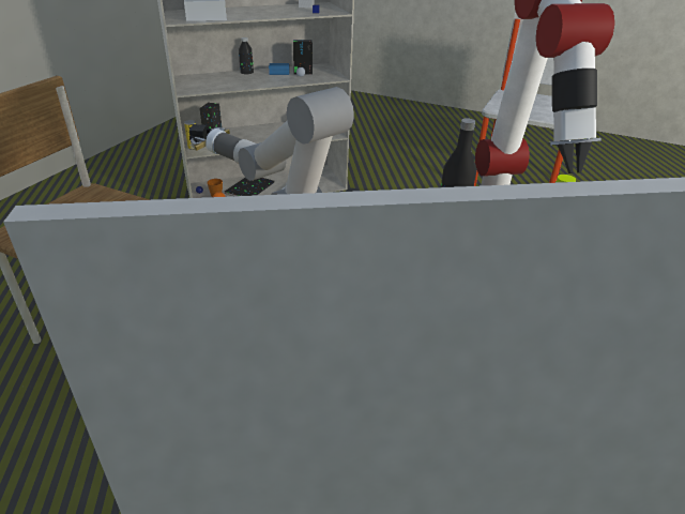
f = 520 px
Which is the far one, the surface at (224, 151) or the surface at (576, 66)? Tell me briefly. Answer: The surface at (224, 151) is deeper.
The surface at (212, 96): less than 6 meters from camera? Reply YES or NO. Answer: YES.
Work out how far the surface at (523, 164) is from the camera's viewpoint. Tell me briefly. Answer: Close to 1.23 meters.
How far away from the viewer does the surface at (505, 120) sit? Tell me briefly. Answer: The camera is 1.17 meters from the surface at (505, 120).
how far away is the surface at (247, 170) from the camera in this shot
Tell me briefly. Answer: 1.34 meters.
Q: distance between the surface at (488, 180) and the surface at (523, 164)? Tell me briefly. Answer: ~0.09 meters
